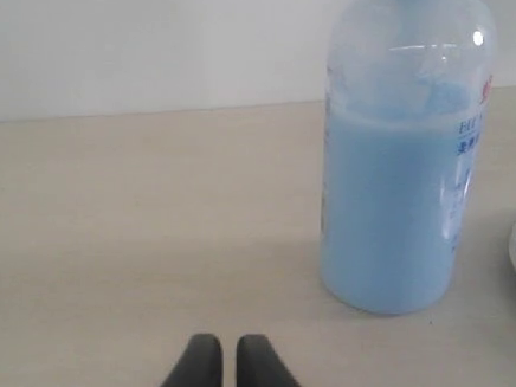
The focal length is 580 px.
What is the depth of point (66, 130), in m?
0.65
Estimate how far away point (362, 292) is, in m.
0.36
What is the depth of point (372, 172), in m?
0.31
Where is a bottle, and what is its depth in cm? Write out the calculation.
Location: (401, 162)
Endpoints: (325, 140), (475, 155)
Apparent span = √((475 − 325)² + (155 − 140)²) = 151 px
True span ≈ 7.9 cm
Distance = focal length × true span ÷ apparent span = 580 × 7.9 ÷ 151 = 30.3 cm
